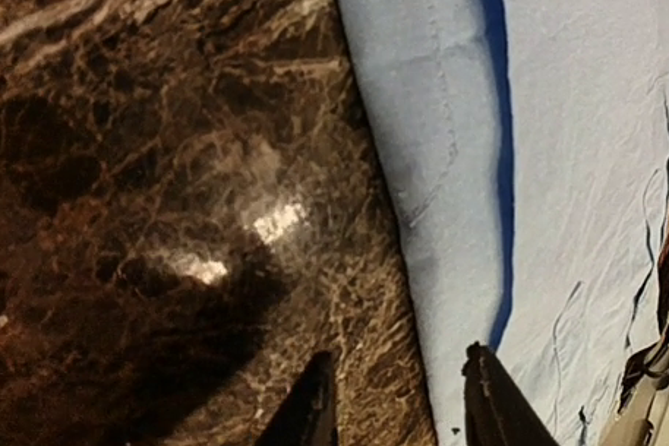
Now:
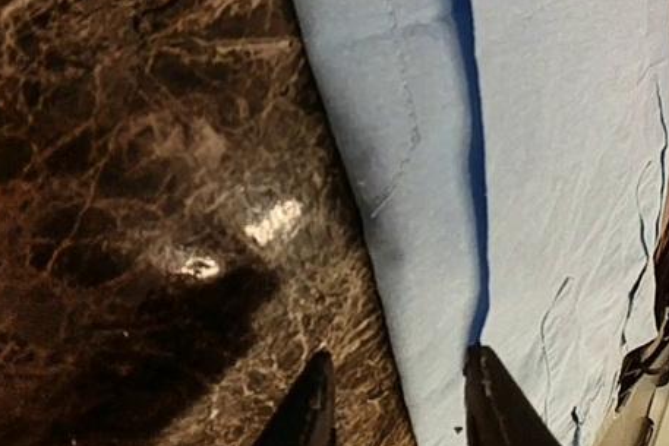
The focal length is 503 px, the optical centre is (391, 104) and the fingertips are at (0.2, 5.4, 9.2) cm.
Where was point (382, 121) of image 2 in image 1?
[424, 137]
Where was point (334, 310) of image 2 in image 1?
[370, 313]
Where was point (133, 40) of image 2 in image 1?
[198, 61]
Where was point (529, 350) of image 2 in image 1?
[542, 351]
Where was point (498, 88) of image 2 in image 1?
[526, 105]
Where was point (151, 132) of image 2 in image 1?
[213, 149]
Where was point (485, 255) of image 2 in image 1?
[510, 260]
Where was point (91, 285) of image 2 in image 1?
[153, 295]
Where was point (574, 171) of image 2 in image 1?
[588, 181]
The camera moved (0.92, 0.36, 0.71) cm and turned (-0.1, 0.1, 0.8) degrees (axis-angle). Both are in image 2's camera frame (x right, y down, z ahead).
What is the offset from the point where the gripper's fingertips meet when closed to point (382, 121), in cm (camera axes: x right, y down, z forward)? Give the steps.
In image 1: (424, 137)
Lens distortion: small
Corrected for the turn = (424, 137) rotated by (0.1, -0.1, -0.8) degrees = (424, 136)
Disparity in x = 424 - 382 = 42 px
Pixels from centre = 424 - 391 = 33 px
Depth = (focal length * move right - pixels from centre * move ahead) / disparity = (503 * 0.92 - 33 * 0.71) / 42 = (462.76 - 23.43) / 42 = 439.33 / 42 = 10.5 cm
Right of the camera = (x - centre x) * depth / focal length = (382 - 391) * 10.5 / 503 = -0.2 cm
Down from the camera = (y - centre y) * depth / focal length = (121 - 104) * 10.5 / 503 = 0.4 cm
From the fingertips = (right, down, depth) - fingertips = (-0.2, 0.4, 10.5) - (0.2, 5.4, 9.2) = (-0.4, -5.0, 1.3) cm
Would the fingertips close on that exact spot? no
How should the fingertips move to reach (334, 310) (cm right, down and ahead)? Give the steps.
In image 1: (370, 313)
Lens distortion: significant, but it mostly cancels in the depth
Corrected for the turn = (370, 313) rotated by (0.1, -0.1, -0.8) degrees = (372, 312)
Disparity in x = 372 - 334 = 38 px
Pixels from centre = 372 - 391 = -19 px
Depth = (focal length * move right - pixels from centre * move ahead) / disparity = (503 * 0.92 - (-19) * 0.71) / 38 = (462.76 - (-13.49)) / 38 = 476.25 / 38 = 12.5 cm
Right of the camera ~ -1.5 cm
Down from the camera ~ 5.5 cm
From the fingertips = (right, down, depth) - fingertips = (-1.5, 5.5, 12.5) - (0.2, 5.4, 9.2) = (-1.7, 0.1, 3.3) cm
Would the fingertips close on that exact spot? no
